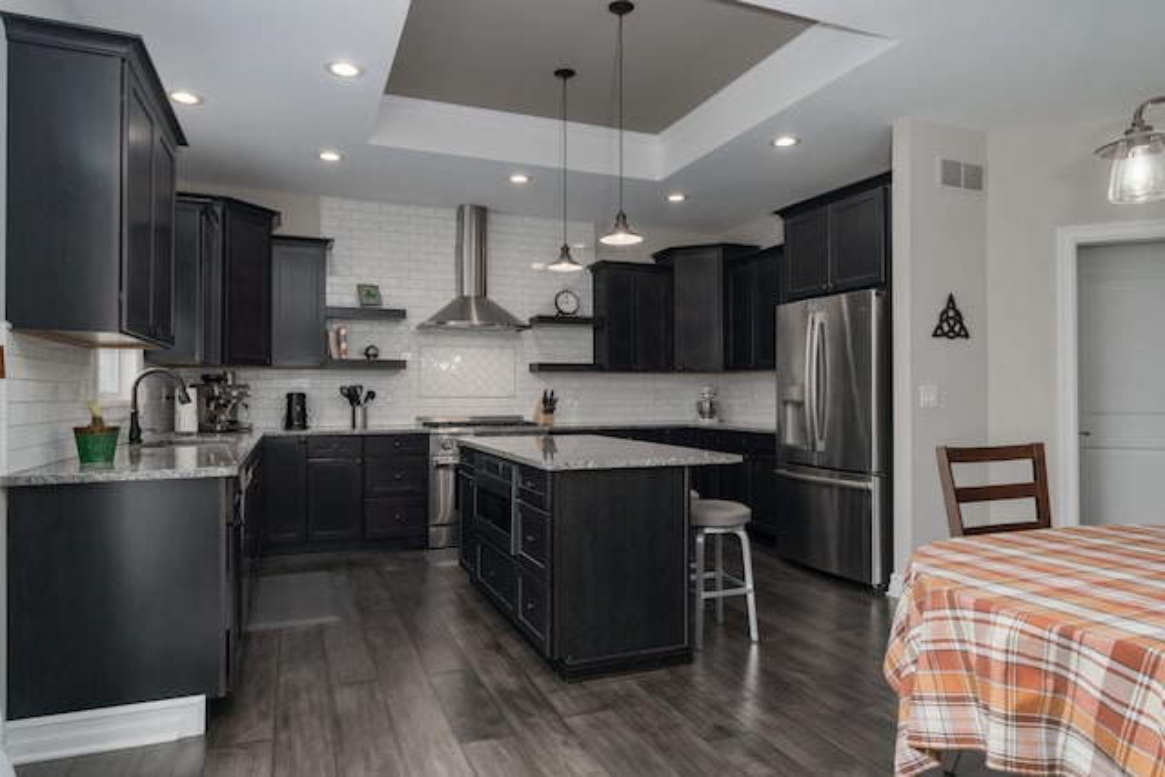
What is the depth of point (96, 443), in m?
2.814
